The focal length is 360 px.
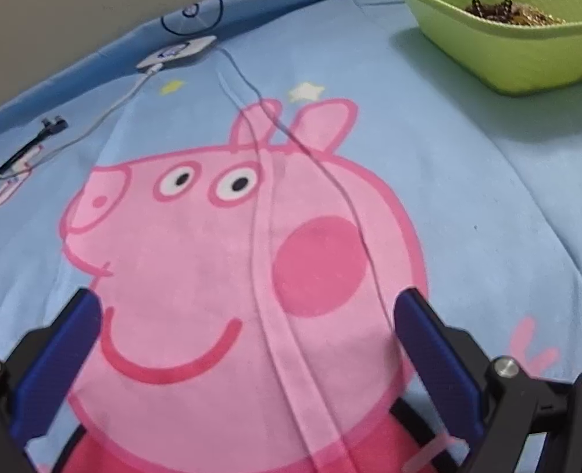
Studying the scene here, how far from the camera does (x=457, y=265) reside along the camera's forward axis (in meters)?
0.134

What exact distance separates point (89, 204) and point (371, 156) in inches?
7.39

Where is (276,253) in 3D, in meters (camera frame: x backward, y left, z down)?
(-0.163, 0.006, 0.007)

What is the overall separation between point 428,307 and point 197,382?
0.091 meters

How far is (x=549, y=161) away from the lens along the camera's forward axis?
0.148 metres

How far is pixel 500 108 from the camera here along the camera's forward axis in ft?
0.587

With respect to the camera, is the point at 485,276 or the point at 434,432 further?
the point at 485,276

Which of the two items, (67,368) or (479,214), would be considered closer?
(67,368)

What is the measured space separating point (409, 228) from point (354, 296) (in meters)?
0.039

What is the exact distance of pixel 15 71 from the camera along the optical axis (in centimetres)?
36.4

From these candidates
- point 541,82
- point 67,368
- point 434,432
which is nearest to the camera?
point 67,368

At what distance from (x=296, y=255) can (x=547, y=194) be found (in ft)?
0.409

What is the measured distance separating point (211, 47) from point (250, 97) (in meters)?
0.148

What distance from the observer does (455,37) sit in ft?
0.616

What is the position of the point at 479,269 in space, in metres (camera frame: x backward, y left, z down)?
(-0.130, -0.076, 0.015)

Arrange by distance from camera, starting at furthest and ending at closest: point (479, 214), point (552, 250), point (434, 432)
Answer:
1. point (479, 214)
2. point (552, 250)
3. point (434, 432)

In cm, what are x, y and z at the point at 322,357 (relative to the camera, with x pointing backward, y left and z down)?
(-12.8, -1.3, 4.5)

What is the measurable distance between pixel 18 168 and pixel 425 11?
42.9 centimetres

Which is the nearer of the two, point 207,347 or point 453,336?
point 453,336

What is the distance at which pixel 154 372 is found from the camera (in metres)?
0.139

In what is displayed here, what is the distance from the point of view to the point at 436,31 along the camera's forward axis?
21.4 centimetres

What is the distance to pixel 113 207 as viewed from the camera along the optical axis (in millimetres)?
217

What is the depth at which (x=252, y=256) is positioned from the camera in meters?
0.164
